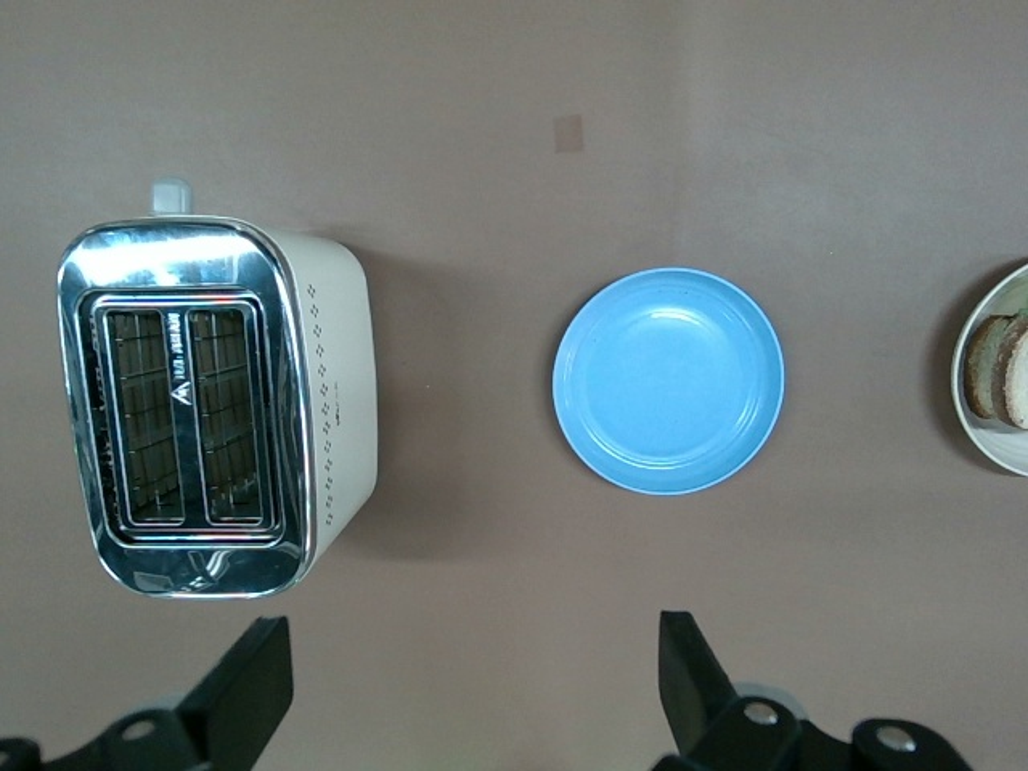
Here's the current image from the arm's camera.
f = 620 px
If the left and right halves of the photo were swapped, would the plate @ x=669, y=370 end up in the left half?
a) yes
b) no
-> a
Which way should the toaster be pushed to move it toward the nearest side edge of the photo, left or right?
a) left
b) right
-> a
